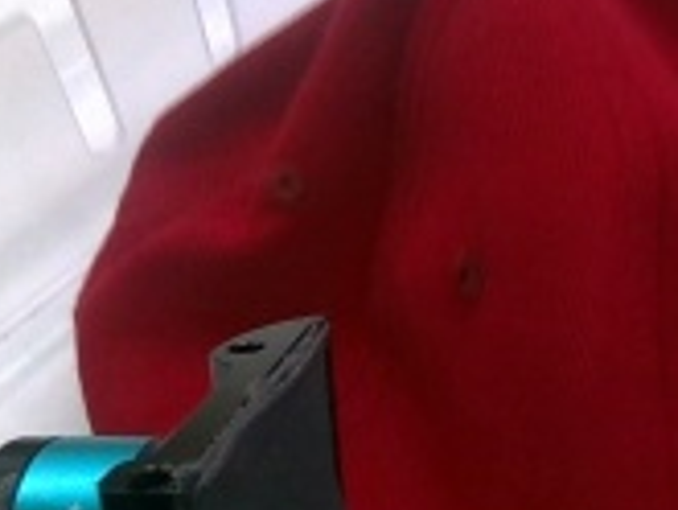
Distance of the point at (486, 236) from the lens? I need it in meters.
0.130 meters
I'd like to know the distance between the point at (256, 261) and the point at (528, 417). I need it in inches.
2.6 inches
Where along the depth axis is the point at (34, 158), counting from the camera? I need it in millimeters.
222 millimeters
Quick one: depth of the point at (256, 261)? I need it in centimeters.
17.0 centimeters
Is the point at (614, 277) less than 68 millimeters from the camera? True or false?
false
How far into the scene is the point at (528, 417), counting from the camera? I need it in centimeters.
12.0 centimeters
